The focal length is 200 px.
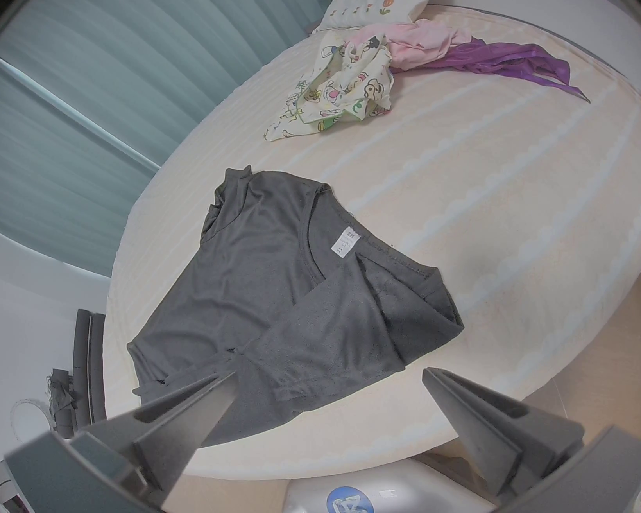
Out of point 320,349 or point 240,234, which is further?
point 240,234

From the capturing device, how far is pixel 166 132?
3.615 ft

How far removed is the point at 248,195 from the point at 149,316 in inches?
15.56

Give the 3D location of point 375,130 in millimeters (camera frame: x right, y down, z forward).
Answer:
(79, -189, 271)

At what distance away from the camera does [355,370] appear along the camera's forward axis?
161 millimetres

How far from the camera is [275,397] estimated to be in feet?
0.600

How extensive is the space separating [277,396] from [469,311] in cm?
20.5

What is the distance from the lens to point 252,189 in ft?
1.033

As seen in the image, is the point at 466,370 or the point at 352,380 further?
the point at 352,380

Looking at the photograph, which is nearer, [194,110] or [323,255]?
[323,255]

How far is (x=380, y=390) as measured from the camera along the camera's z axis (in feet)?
0.488

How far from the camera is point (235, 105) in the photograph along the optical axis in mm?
690

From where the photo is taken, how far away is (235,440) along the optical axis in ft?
0.610

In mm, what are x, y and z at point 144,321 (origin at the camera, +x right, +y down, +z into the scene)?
(-458, 159, 405)

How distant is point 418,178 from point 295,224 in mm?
158

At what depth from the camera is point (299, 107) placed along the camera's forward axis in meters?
0.309

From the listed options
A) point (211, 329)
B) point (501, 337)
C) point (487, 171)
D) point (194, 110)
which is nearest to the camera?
point (501, 337)

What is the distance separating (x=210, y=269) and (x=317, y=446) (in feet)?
0.974

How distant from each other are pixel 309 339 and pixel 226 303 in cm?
14.6

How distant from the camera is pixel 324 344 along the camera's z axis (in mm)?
183

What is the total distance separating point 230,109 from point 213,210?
652 mm

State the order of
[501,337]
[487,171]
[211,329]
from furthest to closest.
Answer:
[211,329] > [487,171] > [501,337]

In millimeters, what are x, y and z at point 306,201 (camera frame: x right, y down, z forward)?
(-18, -71, 262)
